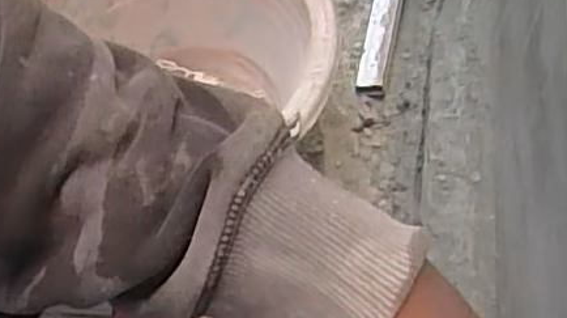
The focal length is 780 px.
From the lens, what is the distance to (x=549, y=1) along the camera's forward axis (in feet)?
1.660

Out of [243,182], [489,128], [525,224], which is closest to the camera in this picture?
[243,182]

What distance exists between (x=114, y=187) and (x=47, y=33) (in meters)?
0.058

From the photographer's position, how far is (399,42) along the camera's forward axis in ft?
2.497

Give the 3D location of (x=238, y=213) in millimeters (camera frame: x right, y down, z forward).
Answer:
(-14, 17, 249)

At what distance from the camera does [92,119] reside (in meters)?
0.251

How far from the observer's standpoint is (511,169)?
0.572 metres

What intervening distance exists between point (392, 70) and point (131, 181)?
534mm

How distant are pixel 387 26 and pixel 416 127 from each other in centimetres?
11.9

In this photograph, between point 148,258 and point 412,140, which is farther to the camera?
point 412,140

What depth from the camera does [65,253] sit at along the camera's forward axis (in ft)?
0.860

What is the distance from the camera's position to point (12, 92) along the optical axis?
24.8cm

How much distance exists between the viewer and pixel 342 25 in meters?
0.794

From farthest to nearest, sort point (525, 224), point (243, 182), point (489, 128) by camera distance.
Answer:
point (489, 128) > point (525, 224) > point (243, 182)

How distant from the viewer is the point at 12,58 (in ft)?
0.817

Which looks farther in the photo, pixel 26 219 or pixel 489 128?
pixel 489 128

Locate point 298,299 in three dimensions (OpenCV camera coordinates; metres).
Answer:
(0.005, 0.046, 0.258)

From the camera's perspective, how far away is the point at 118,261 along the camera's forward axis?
248 millimetres

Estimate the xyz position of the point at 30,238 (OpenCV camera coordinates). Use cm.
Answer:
(-8.4, 2.6, 26.0)

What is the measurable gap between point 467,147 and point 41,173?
45.1cm

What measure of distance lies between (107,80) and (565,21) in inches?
12.56

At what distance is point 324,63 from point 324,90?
20 millimetres

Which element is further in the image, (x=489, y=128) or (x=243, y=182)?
(x=489, y=128)
